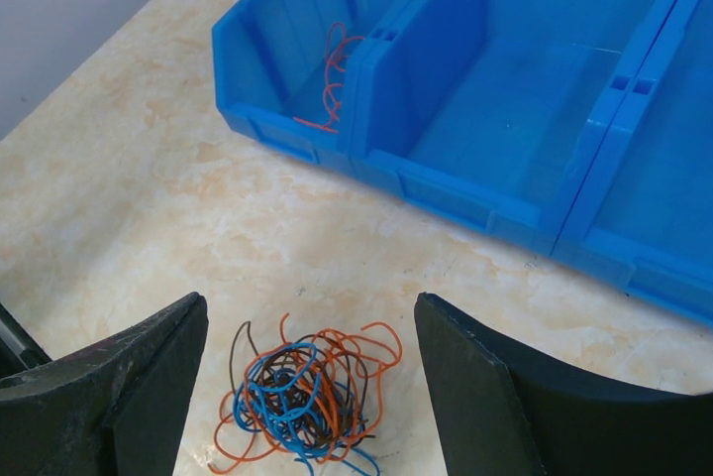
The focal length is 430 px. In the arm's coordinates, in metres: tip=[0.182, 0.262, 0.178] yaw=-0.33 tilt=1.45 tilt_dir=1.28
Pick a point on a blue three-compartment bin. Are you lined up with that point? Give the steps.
Blue three-compartment bin: at (541, 114)
Where the gripper would land if it went straight down: (383, 403)
Error right in the picture ≈ 0.153 m
Error up in the picture ≈ 0.219 m
Picture right, in the arm's axes = (cos(yaw), sin(yaw)) = (cos(-0.33), sin(-0.33)) = (0.946, -0.324)
Picture up, in the arm's axes = (-sin(yaw), cos(yaw)) = (0.324, 0.946)
Move = error right × picture right + error up × picture up = 0.153 × (0.946, -0.324) + 0.219 × (0.324, 0.946) = (0.216, 0.158) m
Goal = tip + move = (0.182, 0.262) + (0.216, 0.158) = (0.398, 0.420) m
Length of the move = √(0.216² + 0.158²) = 0.268 m
Lined up (within 0.02 m)? 0.268 ≥ 0.02, so no
